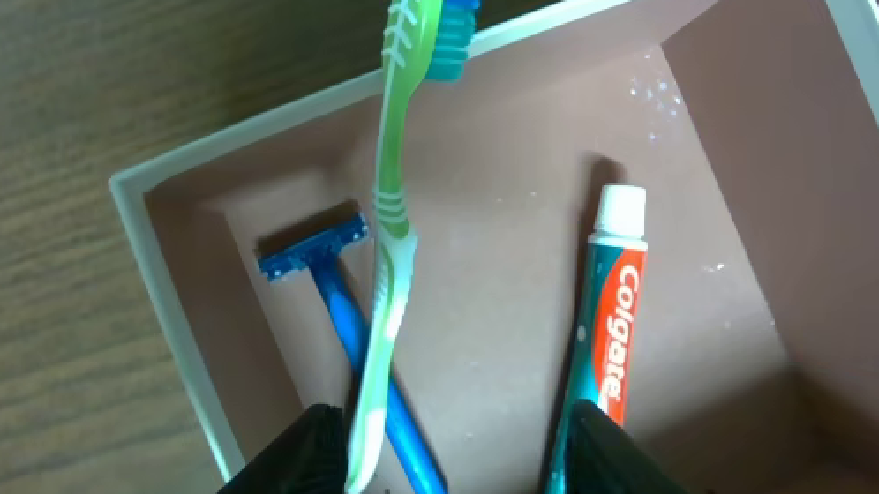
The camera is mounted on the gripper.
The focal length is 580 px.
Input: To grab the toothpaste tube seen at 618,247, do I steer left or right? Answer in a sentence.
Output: The side of the gripper that the toothpaste tube seen at 618,247 is on is the right.
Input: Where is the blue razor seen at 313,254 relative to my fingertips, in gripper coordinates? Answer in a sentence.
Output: Using the gripper's own axes, the move from the fingertips to the blue razor seen at 313,254 is 4.5 centimetres left, 2.5 centimetres down and 10.7 centimetres forward.
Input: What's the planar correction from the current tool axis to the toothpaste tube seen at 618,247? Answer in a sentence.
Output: In the end effector's frame, pointing the fingers straight at the toothpaste tube seen at 618,247 calls for a shift of 6.4 centimetres right and 2.4 centimetres down.
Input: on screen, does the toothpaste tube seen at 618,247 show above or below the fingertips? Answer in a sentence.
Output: The toothpaste tube seen at 618,247 appears above the fingertips in the 2D image.
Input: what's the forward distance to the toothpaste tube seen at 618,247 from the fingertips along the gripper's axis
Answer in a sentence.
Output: The along-axis distance from the fingertips to the toothpaste tube seen at 618,247 works out to 11.1 centimetres.
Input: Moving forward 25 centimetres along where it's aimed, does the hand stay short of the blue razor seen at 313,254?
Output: No
